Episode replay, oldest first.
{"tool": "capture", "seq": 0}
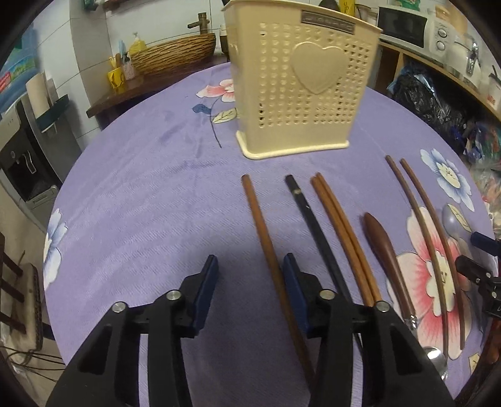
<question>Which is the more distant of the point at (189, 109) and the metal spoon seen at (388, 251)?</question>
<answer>the point at (189, 109)</answer>
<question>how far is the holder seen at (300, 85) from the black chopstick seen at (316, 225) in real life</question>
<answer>around 11.8 centimeters</answer>
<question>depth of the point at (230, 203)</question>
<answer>around 15.7 centimeters</answer>
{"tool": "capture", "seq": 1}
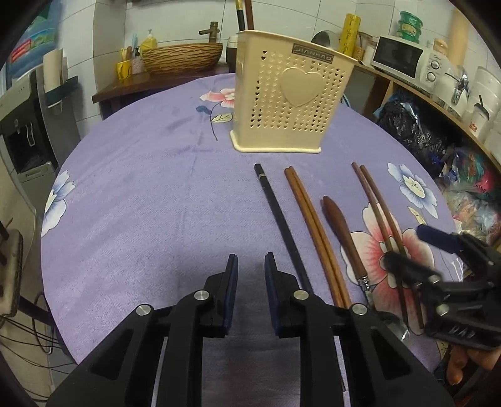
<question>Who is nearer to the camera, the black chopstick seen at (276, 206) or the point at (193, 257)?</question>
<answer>the point at (193, 257)</answer>
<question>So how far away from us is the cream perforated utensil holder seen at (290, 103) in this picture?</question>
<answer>around 19.8 centimeters</answer>
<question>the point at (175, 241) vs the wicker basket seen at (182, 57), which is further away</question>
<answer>the wicker basket seen at (182, 57)</answer>
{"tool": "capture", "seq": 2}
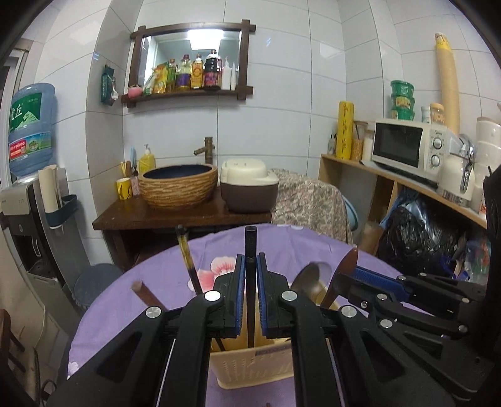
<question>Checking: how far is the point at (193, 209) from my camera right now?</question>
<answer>around 77.6 centimeters</answer>
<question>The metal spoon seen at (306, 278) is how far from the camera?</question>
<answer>around 18.4 centimeters</answer>
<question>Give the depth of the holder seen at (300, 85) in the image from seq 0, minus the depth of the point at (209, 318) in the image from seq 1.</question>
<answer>6.6 centimeters</answer>
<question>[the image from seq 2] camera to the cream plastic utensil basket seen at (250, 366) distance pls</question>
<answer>around 14.6 centimeters</answer>
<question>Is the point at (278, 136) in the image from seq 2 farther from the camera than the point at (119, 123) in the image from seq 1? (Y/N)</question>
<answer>Y</answer>
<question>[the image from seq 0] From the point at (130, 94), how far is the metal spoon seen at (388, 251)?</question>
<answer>around 83.0 centimeters</answer>
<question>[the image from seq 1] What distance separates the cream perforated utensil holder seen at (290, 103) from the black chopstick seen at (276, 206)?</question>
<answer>around 12.5 centimeters</answer>
